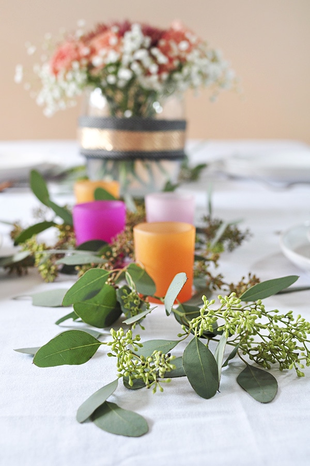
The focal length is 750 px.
Prompt: Of the two, the yellow-orange candle seen at (x=166, y=254) and the glass vase seen at (x=133, y=144), which one is farther back?
Response: The glass vase.

Prompt: Of the two, the green berry cluster seen at (x=138, y=362) and the gold band on vase seen at (x=130, y=140), which one is farther back?
Response: The gold band on vase.

Prompt: Of the two, the magenta votive holder seen at (x=98, y=220) and the flower bouquet, which one is farther back?
Response: The flower bouquet.

Prompt: Of the two, the spot at pixel (x=94, y=102) and the spot at pixel (x=295, y=235), which one is farther back?
Response: The spot at pixel (x=94, y=102).

Prompt: What's the camera depth reading for the spot at pixel (x=6, y=318)? Measure in cm.
Response: Approximately 64.0 centimeters.

Prompt: Give an estimate of the distance between the yellow-orange candle seen at (x=166, y=254) and the spot at pixel (x=6, y=318). Measure in cm.
Response: Approximately 14.7 centimeters.

Prompt: Depth estimate for the spot at pixel (x=9, y=337), please. Measure in cm.
Response: Approximately 60.9 centimeters.

